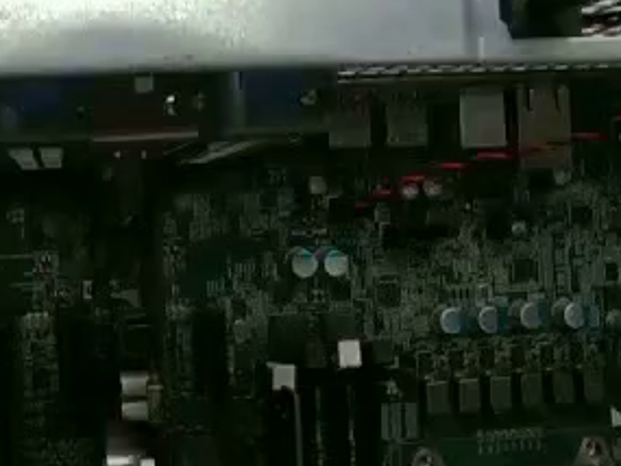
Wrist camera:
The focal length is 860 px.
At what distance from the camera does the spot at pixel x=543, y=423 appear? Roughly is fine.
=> around 293 millimetres
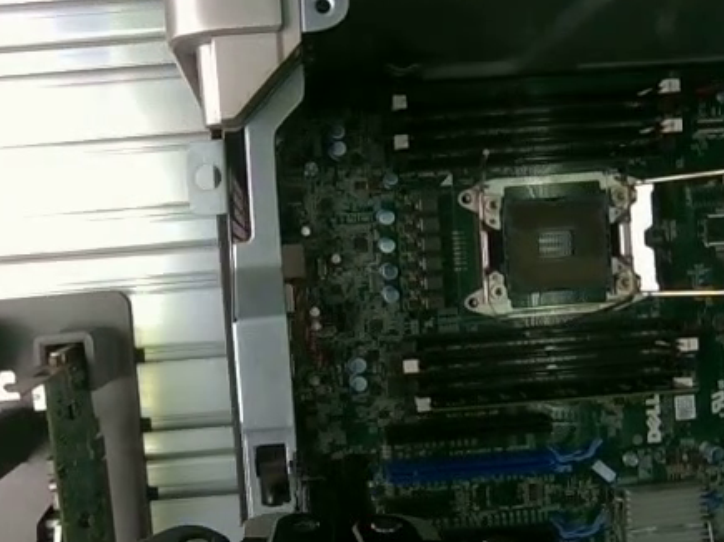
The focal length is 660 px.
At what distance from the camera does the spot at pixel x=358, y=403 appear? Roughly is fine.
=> around 354 millimetres
